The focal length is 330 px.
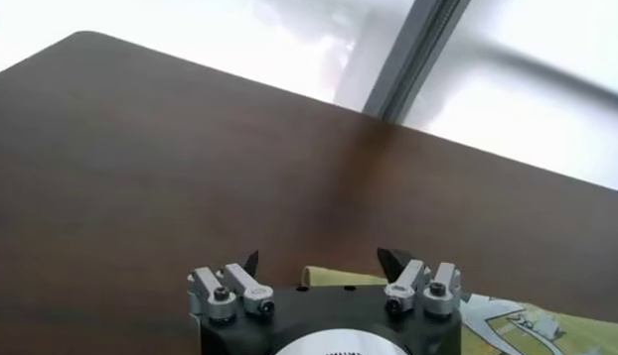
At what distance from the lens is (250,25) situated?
0.607 meters

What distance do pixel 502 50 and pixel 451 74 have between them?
10.5 centimetres

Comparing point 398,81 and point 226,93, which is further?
point 398,81

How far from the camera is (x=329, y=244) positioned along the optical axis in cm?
30.7

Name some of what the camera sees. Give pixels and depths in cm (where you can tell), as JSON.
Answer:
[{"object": "white printed graphic", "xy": [515, 319]}, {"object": "shirt", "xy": [336, 278], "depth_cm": 27.0}]

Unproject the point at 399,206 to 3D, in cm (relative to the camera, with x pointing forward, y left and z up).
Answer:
(38.5, -10.7, -3.4)

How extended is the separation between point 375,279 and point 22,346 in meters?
0.243

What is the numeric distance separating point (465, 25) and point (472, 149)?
0.840ft

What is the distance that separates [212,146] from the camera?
1.180 feet

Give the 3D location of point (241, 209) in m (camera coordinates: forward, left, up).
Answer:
(0.305, 0.063, -0.030)

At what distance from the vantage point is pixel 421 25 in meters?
0.626

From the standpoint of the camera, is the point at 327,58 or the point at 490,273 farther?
the point at 327,58

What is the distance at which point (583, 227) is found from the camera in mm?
493

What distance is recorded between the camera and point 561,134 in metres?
0.780

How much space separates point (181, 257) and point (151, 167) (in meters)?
0.106

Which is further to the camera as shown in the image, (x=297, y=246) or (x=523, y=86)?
(x=523, y=86)

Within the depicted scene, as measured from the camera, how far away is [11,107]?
308mm

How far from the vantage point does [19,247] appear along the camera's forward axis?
0.217 m
